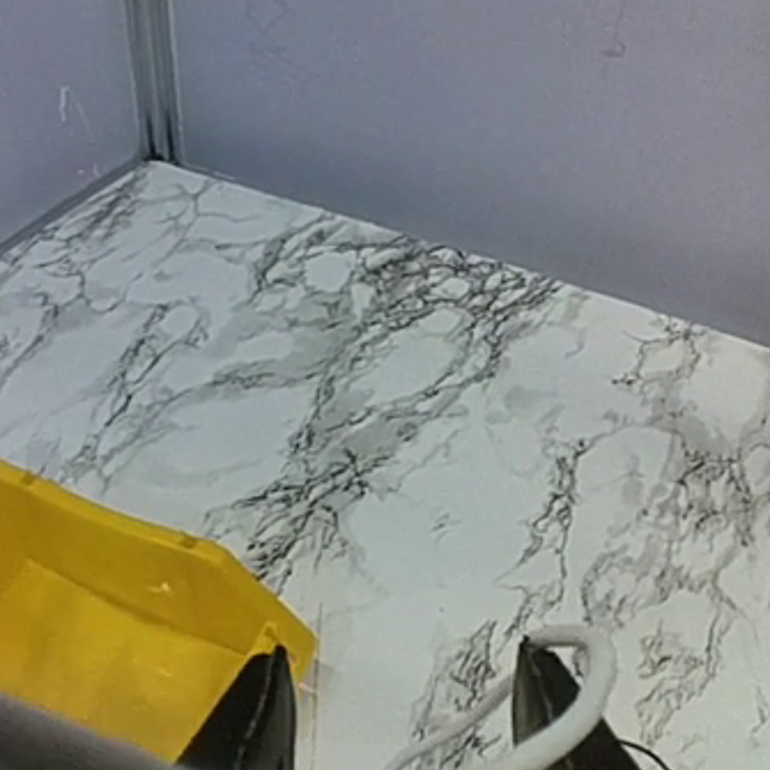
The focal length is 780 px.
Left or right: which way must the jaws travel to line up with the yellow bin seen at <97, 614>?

left

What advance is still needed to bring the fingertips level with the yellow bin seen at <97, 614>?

18.5 cm

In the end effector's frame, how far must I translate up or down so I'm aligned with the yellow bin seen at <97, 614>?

21.0 cm down

